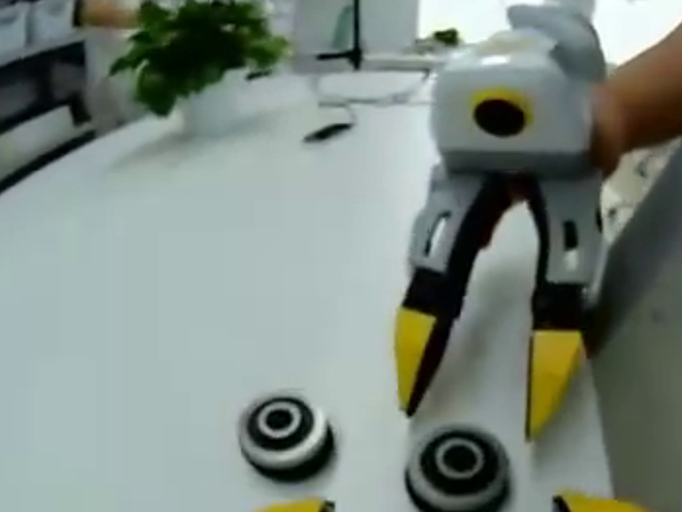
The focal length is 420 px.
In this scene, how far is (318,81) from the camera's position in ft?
4.866

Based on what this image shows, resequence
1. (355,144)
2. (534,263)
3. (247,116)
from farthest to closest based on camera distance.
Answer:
(247,116)
(355,144)
(534,263)

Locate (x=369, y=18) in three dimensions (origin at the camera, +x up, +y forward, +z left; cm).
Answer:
(286.8, 446.2, -18.2)

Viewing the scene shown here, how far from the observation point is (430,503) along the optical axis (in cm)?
13.7

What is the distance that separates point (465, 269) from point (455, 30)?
432.7 centimetres

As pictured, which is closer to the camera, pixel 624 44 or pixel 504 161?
pixel 504 161

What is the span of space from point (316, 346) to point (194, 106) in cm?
68.2

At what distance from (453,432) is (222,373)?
0.137 metres

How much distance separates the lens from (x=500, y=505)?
14.2 centimetres

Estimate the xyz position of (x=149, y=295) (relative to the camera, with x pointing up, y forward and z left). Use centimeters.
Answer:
(-2.7, 31.3, 15.7)

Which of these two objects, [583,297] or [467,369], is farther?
[467,369]

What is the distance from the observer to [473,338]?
235 millimetres

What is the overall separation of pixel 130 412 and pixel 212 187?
1.160 ft

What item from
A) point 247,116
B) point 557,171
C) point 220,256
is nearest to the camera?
point 557,171

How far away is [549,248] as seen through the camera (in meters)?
0.173

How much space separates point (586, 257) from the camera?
0.163 m

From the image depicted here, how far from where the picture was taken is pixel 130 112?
143.9 cm

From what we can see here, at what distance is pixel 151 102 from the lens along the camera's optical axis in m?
0.722

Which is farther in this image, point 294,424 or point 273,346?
point 273,346

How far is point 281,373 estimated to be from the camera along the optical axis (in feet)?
0.744

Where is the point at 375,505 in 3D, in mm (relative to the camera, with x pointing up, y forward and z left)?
(-103, 152, -10)

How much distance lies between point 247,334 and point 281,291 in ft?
0.158

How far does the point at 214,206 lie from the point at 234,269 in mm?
152
